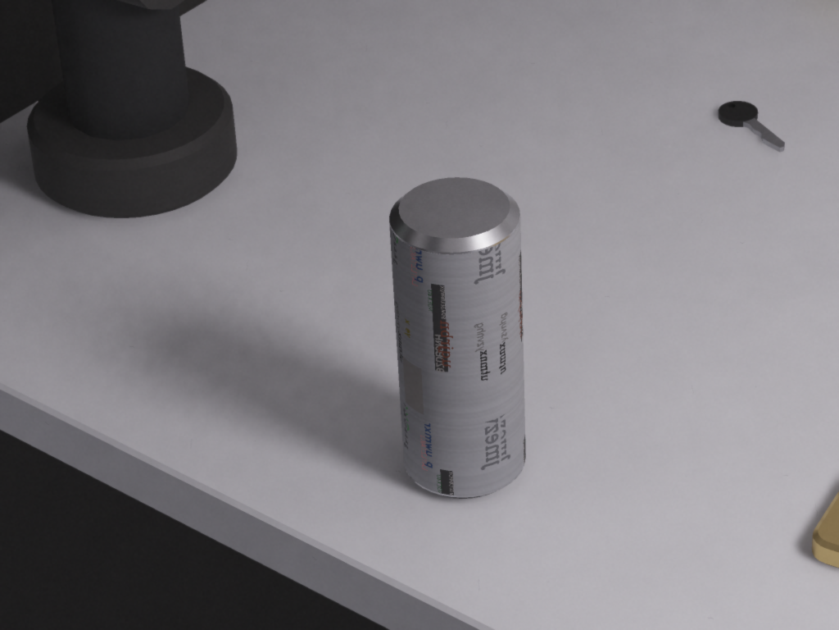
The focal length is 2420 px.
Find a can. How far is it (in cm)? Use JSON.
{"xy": [460, 335], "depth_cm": 97.9}
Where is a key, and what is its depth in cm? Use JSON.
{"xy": [748, 120], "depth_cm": 126.9}
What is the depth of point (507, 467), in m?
1.03
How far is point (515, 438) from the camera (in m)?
1.02
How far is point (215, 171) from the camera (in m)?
1.23
